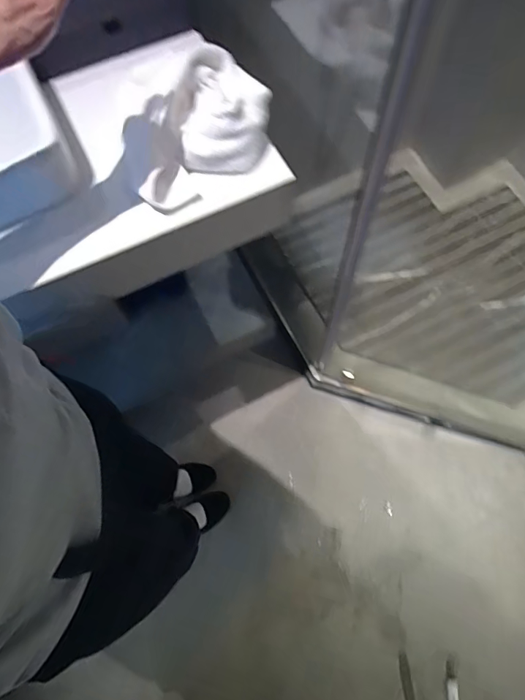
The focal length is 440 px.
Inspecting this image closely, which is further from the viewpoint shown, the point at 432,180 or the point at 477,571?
the point at 432,180

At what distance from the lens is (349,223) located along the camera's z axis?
1.438m

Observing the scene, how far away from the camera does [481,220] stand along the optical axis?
4.813ft

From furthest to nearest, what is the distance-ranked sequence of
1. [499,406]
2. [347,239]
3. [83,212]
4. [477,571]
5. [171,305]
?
[347,239]
[499,406]
[477,571]
[171,305]
[83,212]

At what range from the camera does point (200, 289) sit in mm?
1066

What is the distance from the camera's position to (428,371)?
1.297 metres

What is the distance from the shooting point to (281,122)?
92.9 cm

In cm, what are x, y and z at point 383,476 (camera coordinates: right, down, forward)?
(33.7, 35.3, 122.7)

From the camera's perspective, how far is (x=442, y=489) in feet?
3.903

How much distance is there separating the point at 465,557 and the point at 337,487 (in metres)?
0.358

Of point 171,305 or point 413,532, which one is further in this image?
point 413,532

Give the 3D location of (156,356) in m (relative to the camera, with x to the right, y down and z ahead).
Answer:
(-0.242, 0.014, 1.000)

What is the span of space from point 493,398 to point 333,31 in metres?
1.027

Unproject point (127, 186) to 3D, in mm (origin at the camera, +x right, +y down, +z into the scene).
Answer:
(-174, -211, 568)

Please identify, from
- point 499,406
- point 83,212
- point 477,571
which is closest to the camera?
point 83,212

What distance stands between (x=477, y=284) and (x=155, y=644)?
132.4 cm

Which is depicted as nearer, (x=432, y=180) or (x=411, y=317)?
(x=411, y=317)

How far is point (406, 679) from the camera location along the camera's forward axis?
100.3 centimetres

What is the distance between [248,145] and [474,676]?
1.254 meters

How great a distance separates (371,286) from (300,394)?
42.5 centimetres

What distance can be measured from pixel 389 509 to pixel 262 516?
1.157 feet

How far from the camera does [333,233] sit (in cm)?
138.8

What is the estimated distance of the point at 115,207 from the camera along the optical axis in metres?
0.574
